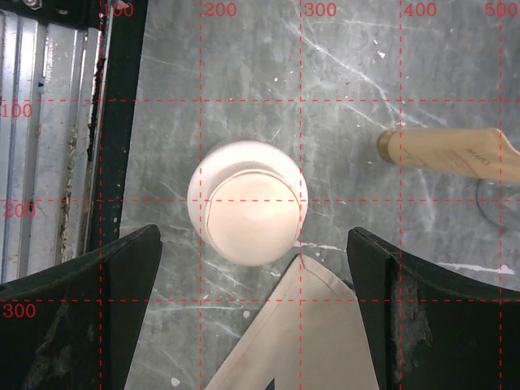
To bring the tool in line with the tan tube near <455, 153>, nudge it right.
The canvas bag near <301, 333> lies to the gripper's right.
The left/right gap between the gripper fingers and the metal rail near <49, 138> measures 18 cm to the left.
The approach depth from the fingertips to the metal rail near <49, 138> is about 13 cm.
